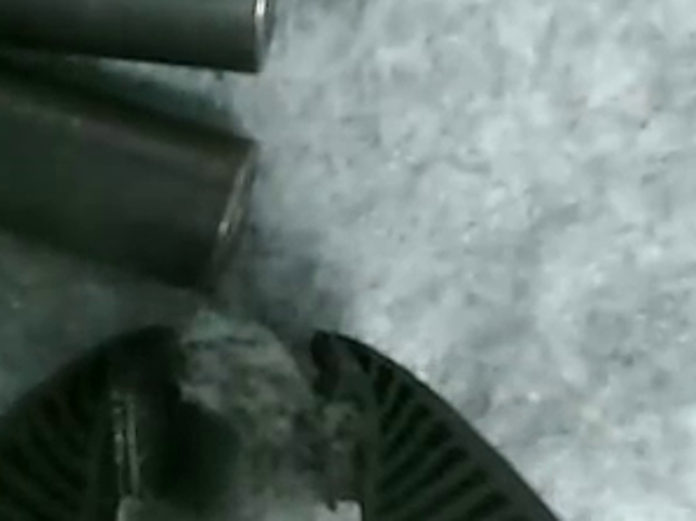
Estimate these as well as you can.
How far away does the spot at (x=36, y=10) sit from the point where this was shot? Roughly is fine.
approx. 10 centimeters
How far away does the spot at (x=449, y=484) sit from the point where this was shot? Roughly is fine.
approx. 10 centimeters
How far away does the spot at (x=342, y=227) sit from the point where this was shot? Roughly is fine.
approx. 12 centimeters
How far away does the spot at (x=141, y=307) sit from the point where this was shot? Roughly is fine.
approx. 12 centimeters
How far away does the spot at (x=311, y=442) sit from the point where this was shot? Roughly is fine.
approx. 11 centimeters
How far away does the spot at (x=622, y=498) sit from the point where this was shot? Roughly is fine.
approx. 12 centimeters
